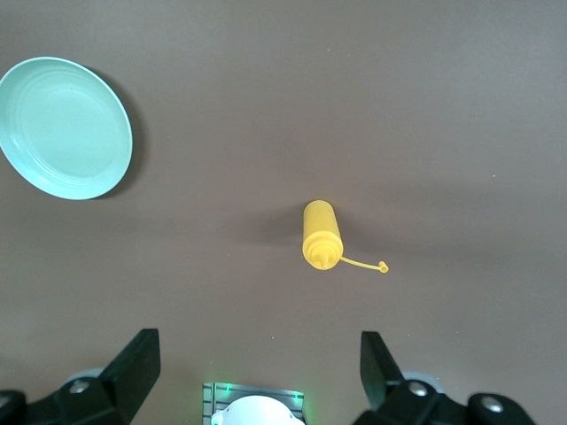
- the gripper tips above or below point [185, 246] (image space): below
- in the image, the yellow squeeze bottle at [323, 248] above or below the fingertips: above
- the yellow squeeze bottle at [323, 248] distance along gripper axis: 23.1 cm
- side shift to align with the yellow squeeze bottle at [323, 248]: right 5.7 cm
